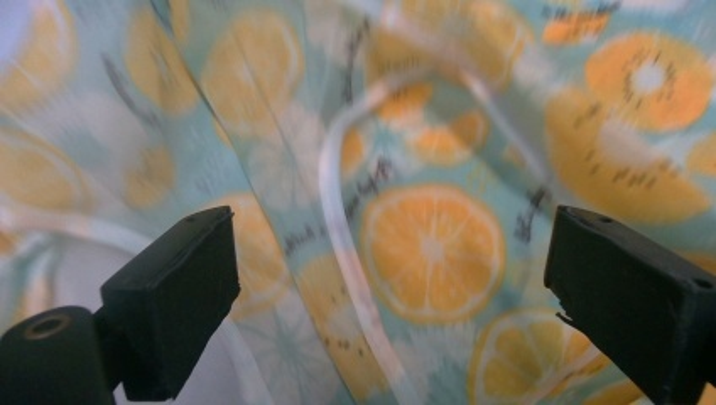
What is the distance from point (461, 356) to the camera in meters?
0.121

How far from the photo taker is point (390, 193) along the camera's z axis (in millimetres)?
142

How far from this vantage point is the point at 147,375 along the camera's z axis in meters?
0.063

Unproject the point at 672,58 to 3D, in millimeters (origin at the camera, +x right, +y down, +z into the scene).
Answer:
(130, -59, 151)

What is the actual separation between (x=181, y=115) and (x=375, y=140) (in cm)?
9.0

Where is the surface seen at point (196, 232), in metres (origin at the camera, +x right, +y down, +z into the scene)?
(-0.035, 0.007, 0.080)

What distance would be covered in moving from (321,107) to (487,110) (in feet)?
0.232

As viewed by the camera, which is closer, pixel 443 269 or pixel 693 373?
pixel 693 373

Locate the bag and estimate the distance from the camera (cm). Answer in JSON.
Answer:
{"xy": [431, 245], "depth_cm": 13.3}

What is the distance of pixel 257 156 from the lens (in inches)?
6.27

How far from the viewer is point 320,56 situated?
170mm

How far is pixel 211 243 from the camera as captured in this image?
0.082 metres

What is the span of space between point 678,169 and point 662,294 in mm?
99

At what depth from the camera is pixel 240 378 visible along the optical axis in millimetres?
127

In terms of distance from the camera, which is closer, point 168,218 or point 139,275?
point 139,275

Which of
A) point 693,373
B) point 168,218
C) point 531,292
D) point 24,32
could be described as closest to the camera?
point 693,373

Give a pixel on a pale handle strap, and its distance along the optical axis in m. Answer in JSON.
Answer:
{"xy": [352, 253], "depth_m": 0.137}

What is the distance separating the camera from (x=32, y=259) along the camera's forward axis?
0.153 metres

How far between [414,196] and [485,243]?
31 millimetres
